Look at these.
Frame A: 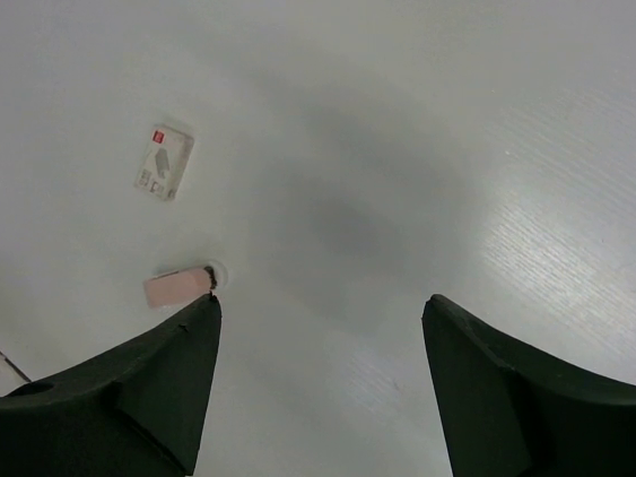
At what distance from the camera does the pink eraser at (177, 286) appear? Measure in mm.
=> 336
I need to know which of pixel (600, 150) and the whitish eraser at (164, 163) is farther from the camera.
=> whitish eraser at (164, 163)
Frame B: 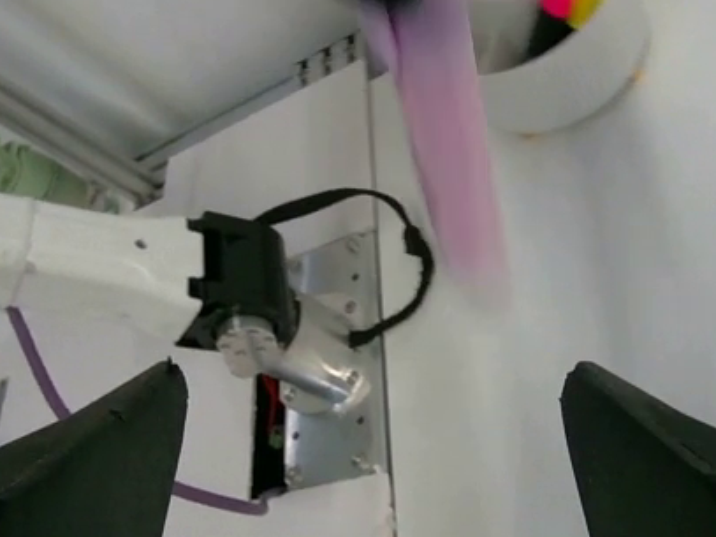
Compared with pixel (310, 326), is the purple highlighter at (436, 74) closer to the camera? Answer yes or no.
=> Yes
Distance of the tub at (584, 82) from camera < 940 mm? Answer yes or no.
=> Yes
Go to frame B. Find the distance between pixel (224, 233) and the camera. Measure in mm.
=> 435
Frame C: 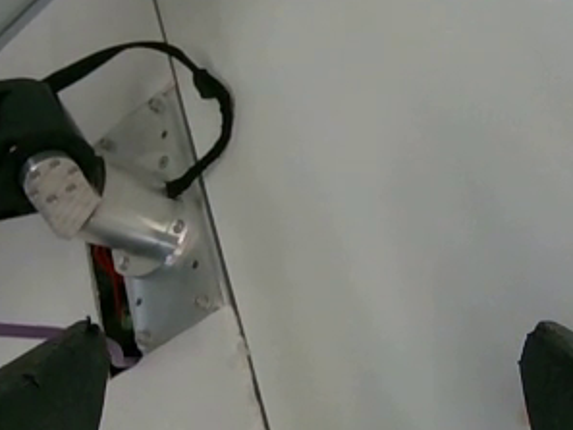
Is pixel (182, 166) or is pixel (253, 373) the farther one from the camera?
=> pixel (182, 166)
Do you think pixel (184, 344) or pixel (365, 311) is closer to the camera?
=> pixel (365, 311)
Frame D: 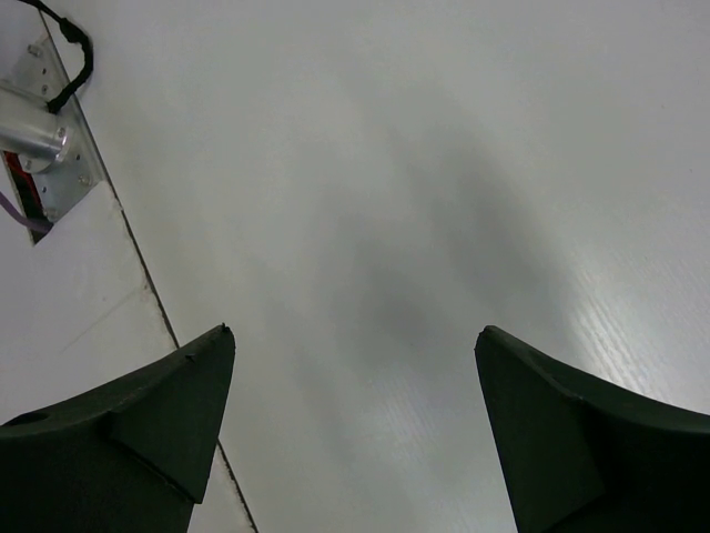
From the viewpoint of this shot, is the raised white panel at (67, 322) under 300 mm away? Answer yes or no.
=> No
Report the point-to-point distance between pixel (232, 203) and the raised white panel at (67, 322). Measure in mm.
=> 237
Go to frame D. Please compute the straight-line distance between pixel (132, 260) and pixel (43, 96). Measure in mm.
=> 227
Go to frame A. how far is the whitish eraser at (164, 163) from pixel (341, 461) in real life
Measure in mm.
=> 275
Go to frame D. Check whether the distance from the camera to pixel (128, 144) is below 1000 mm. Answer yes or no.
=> Yes
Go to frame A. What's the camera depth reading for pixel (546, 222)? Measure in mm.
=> 291
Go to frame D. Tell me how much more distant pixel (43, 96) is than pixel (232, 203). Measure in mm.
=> 87
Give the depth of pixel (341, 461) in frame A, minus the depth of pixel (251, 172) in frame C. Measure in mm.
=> -201
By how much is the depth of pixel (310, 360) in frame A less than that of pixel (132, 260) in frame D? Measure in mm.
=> 77
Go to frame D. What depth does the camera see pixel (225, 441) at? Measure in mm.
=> 380
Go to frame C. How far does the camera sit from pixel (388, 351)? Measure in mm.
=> 445
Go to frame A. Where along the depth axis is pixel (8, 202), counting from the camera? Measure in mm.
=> 422
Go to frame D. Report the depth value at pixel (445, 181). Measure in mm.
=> 320
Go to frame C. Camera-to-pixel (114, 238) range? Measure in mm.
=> 536
